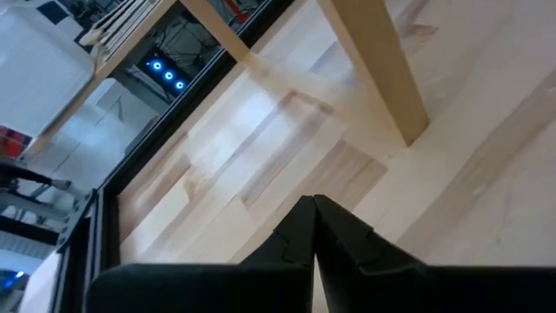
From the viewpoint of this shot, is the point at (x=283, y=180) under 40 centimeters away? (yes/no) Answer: yes
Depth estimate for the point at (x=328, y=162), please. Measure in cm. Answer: 18.8 centimeters
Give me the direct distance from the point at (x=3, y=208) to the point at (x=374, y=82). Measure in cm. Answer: 327.2 centimeters
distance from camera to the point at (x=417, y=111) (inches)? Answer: 5.8 inches
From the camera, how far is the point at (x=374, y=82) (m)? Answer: 0.126 meters
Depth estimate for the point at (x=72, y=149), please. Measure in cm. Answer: 293.5 centimeters
